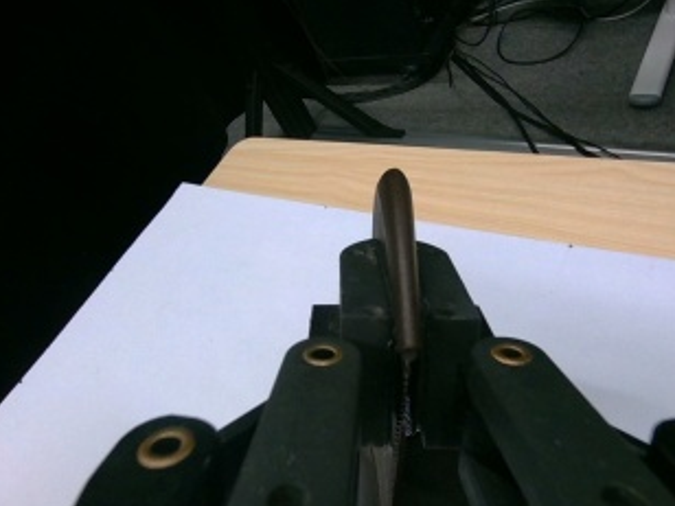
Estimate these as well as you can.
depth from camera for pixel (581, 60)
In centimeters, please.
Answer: Around 133.4cm.
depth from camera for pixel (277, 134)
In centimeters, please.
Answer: Around 165.0cm.
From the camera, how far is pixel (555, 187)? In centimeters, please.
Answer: Around 35.5cm.
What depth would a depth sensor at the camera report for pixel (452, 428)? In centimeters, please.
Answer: Around 8.0cm.
